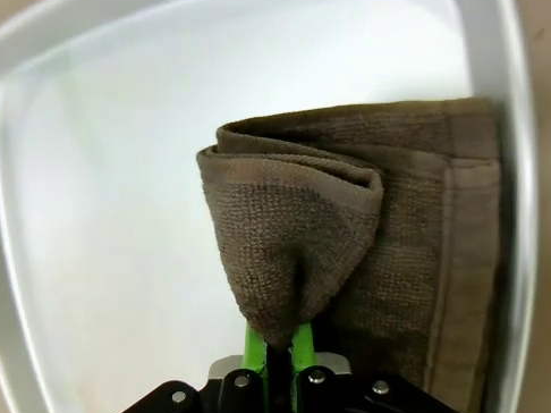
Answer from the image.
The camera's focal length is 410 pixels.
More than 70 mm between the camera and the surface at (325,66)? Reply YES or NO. YES.
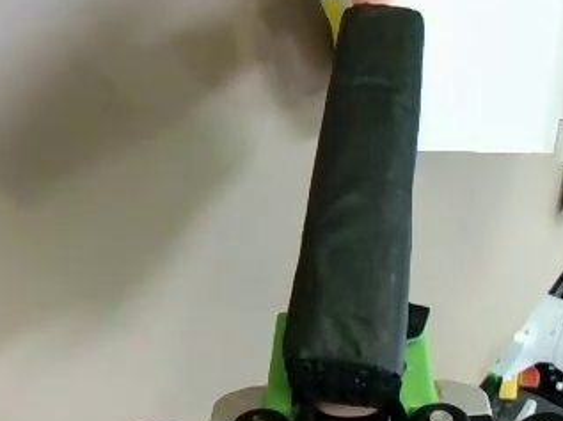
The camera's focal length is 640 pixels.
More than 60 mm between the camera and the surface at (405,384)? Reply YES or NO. YES.
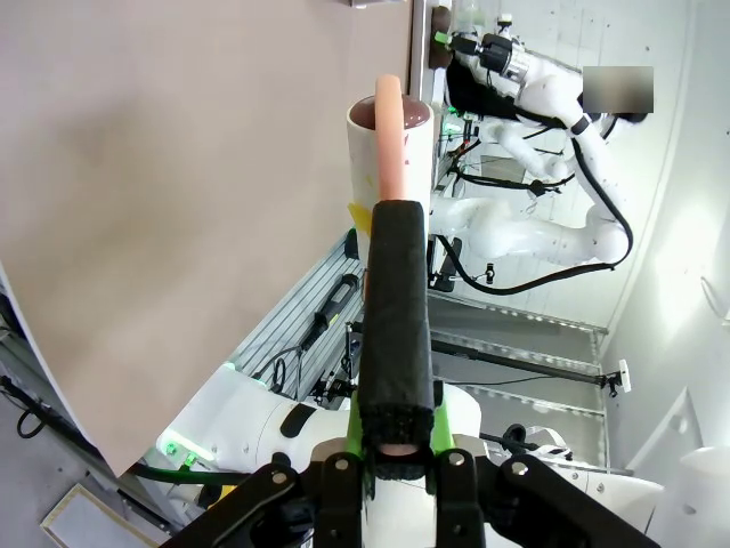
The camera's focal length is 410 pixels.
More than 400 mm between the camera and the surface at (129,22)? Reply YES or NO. NO.
